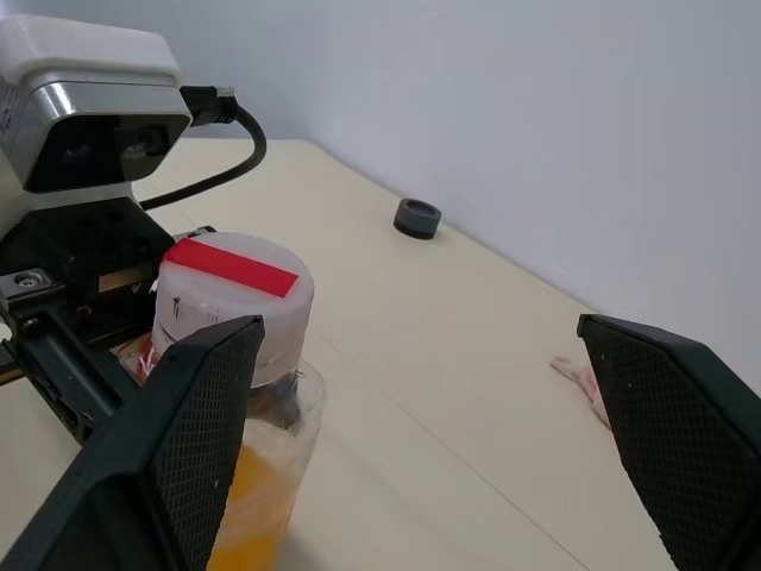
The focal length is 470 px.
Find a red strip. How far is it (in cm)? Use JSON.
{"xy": [194, 255], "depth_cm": 11.3}
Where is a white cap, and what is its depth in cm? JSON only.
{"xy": [194, 300], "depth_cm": 10.3}
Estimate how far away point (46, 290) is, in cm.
12.6
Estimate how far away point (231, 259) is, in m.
0.115
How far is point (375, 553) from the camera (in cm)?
24.9
